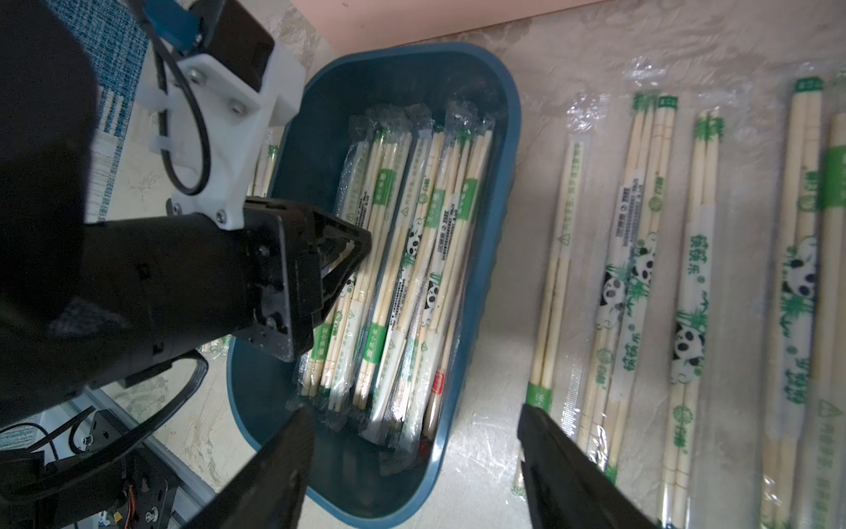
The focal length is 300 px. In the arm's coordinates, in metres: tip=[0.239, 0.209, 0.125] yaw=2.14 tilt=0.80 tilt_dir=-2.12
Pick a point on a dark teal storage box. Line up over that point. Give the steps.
Dark teal storage box: pixel (427, 74)
Going straight down, the gripper lands at: (459, 405)
Offset right in the picture ≈ -0.017 m
Offset up in the picture ≈ 0.176 m
Picture right, in the arm's axes = (cos(yaw), sin(yaw)) = (cos(2.14), sin(2.14)) = (-0.539, 0.842)
Picture up, in the arm's axes = (-sin(yaw), cos(yaw)) = (-0.842, -0.539)
Move = offset right × picture right + offset up × picture up = -0.017 × (-0.539, 0.842) + 0.176 × (-0.842, -0.539) = (-0.139, -0.109) m
Target = tip + move = (0.239, 0.209) + (-0.139, -0.109) = (0.100, 0.100) m
Length of the move = √((-0.139)² + (-0.109)²) = 0.177 m
Lined up before the move (within 0.02 m)? 0.177 ≥ 0.02, so no
